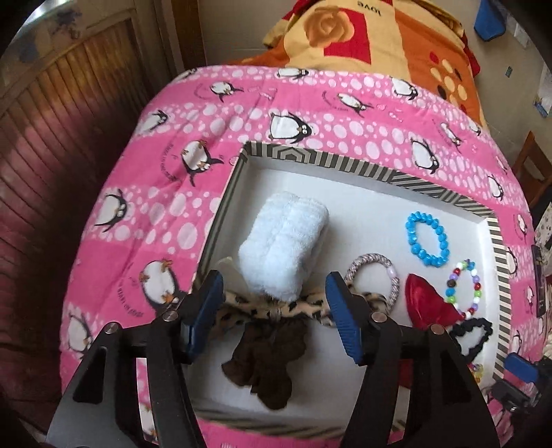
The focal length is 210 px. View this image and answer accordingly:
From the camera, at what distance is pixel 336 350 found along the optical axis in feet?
0.466

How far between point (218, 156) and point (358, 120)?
0.616ft

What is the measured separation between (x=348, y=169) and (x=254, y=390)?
20.2cm

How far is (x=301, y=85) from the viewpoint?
27.5 centimetres

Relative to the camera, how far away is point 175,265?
16.8 centimetres

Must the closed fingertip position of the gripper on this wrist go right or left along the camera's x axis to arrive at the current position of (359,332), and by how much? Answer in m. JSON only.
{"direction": "right", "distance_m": 0.033}

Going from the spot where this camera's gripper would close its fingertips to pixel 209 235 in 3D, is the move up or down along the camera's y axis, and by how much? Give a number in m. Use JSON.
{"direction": "up", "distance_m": 0.028}

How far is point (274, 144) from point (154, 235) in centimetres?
14.0

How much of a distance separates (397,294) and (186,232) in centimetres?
19.9

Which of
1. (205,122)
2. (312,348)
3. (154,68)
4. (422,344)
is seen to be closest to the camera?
(422,344)

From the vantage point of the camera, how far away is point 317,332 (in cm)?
14.9

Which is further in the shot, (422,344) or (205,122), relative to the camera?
(205,122)

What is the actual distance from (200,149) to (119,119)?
0.298 m

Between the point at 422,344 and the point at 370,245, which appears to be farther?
the point at 370,245

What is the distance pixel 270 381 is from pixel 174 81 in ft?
1.433

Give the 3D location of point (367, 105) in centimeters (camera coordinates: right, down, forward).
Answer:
(14.0, -17.9, 25.7)

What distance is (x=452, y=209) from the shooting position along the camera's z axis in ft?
0.634

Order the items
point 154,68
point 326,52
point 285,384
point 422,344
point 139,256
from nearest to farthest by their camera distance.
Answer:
point 422,344 < point 285,384 < point 139,256 < point 326,52 < point 154,68

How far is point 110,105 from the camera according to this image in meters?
0.278

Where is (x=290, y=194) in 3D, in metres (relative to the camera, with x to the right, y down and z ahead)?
(0.013, -0.024, 0.161)

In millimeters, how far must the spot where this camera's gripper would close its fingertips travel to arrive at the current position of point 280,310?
25

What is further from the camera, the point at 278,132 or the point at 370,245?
the point at 278,132

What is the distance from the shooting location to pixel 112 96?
27.5 centimetres

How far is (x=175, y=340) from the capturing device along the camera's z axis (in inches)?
2.59

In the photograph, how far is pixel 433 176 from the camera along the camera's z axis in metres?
0.227

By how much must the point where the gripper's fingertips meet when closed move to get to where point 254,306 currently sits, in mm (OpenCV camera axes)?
(-13, 20, 7)

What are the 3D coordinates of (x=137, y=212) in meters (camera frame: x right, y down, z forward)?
(-0.137, -0.014, 0.183)
